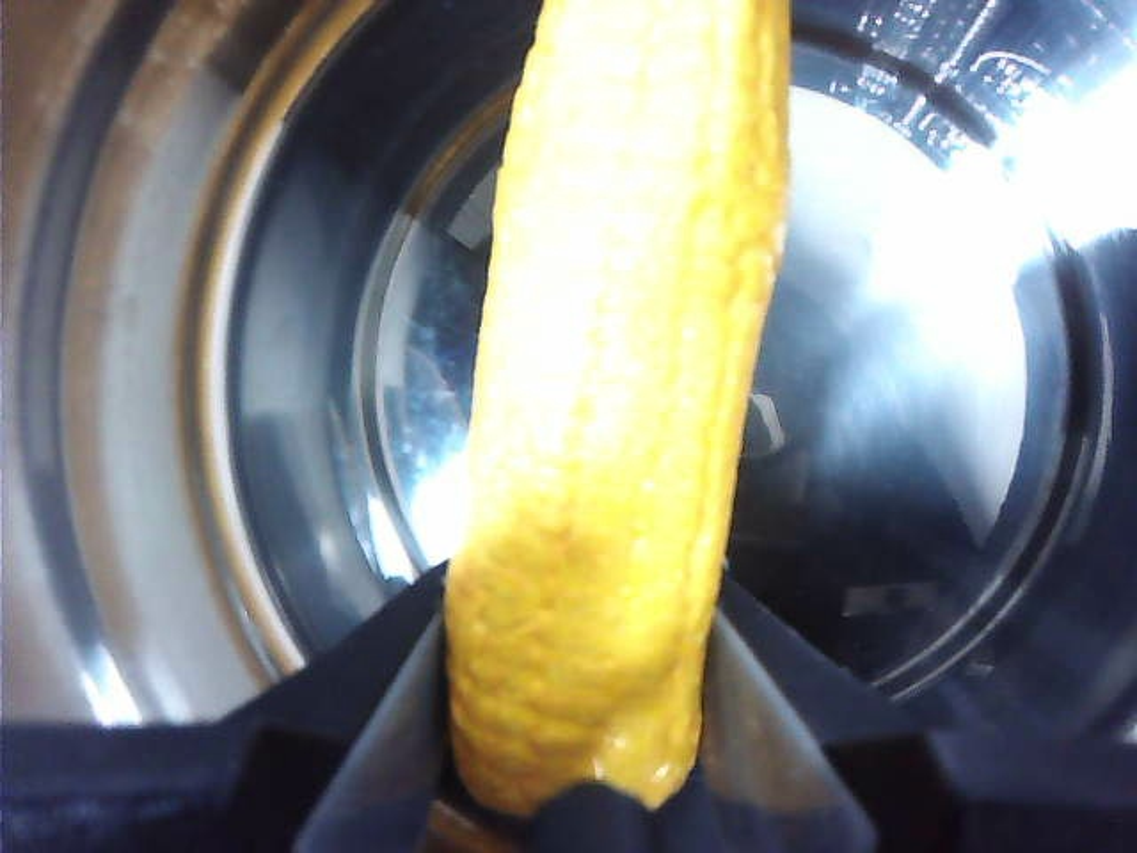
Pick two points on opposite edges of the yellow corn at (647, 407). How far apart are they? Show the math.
True span ~ 3.5 cm
Opposite edges: (474, 386), (744, 419)
Span in the image = sqrt((744 - 474)**2 + (419 - 386)**2) = 272 px
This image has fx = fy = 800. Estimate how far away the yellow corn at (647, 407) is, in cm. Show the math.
Depth = focal length * true span / span in the image = 800 * 3.5 / 272 = 10.3 cm
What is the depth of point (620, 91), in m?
0.097
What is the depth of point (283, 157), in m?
0.156
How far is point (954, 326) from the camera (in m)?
0.161
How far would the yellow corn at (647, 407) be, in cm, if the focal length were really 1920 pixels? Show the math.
Depth = focal length * true span / span in the image = 1920 * 3.5 / 272 = 24.7 cm
